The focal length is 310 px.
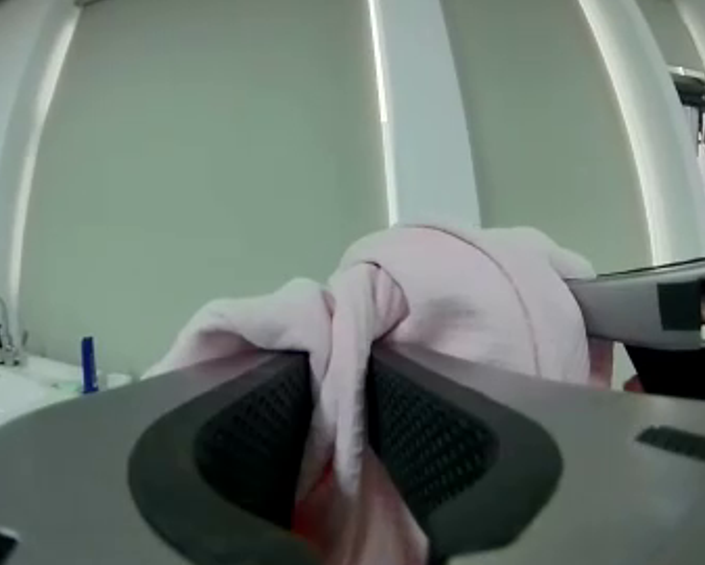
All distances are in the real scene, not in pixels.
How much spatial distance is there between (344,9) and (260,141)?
2.122 feet

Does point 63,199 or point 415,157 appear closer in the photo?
point 415,157

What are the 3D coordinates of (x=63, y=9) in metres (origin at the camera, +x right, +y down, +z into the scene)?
(-1.522, -1.282, 0.837)

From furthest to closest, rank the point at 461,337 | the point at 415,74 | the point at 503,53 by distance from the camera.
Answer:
the point at 503,53
the point at 415,74
the point at 461,337

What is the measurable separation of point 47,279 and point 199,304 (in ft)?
2.428

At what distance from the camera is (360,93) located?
943mm

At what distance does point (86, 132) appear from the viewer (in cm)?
96.3

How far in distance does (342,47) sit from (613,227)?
3.935 ft

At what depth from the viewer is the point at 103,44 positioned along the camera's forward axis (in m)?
0.935

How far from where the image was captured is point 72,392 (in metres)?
0.763

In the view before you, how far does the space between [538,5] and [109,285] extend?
2074 mm

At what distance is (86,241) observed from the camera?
3.246ft

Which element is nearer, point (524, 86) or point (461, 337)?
point (461, 337)

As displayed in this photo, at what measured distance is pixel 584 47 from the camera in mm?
903

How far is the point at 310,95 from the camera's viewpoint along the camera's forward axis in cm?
94.5

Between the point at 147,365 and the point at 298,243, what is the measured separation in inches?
26.92

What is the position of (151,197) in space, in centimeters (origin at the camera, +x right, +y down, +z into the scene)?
(-71.8, -26.8, 97.6)

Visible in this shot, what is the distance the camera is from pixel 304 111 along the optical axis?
37.40 inches

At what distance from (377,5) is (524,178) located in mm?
805

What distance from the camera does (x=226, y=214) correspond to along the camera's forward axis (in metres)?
0.976

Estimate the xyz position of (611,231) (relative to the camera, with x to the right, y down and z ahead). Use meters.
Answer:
(0.927, -0.126, 0.956)

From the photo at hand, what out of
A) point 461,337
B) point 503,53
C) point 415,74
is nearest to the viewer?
point 461,337

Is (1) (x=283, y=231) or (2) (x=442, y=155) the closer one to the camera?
(2) (x=442, y=155)
